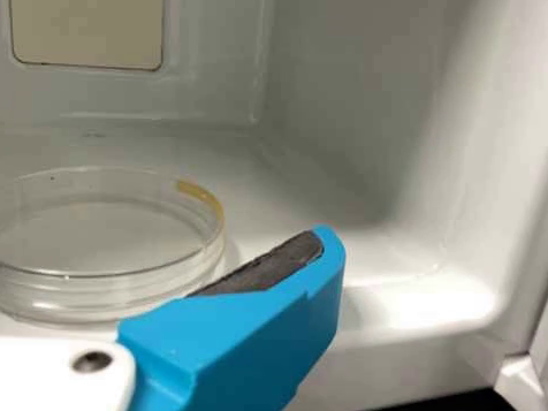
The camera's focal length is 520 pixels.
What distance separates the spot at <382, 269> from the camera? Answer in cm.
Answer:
19.9 centimetres
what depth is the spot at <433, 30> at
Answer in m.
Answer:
0.218 metres
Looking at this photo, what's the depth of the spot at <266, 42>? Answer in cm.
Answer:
38.9 centimetres
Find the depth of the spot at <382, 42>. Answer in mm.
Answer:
255 millimetres
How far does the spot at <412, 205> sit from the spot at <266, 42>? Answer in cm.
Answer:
21.3 centimetres
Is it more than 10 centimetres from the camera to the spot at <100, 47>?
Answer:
Yep
